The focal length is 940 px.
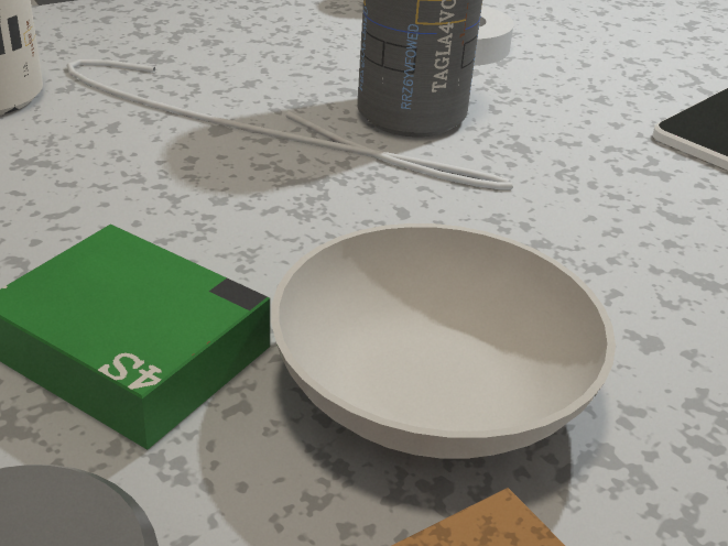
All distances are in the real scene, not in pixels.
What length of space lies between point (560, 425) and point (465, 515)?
8.8 centimetres

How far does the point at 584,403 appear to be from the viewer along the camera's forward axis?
326mm

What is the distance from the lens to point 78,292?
374 mm

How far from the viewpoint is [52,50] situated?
0.635 meters

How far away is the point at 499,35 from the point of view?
2.114ft

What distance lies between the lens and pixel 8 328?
1.178ft

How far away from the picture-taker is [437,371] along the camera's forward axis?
0.383 m

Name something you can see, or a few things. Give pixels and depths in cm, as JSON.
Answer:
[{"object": "bowl", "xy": [442, 338], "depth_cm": 40.1}, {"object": "box", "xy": [127, 331], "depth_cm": 35.6}]

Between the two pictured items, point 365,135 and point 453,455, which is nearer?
point 453,455

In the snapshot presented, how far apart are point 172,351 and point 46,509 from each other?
3.40 inches

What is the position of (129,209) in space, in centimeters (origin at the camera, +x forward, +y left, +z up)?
(47.6, 11.9, 3.2)

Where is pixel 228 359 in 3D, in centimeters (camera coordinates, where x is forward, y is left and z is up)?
(36.9, 5.3, -3.4)

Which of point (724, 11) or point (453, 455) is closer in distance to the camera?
point (453, 455)

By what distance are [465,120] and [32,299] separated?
11.99 inches

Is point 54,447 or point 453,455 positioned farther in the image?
point 54,447

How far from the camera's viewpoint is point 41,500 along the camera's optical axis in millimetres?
278

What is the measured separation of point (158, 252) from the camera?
0.399 m

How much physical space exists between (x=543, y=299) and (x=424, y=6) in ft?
0.635
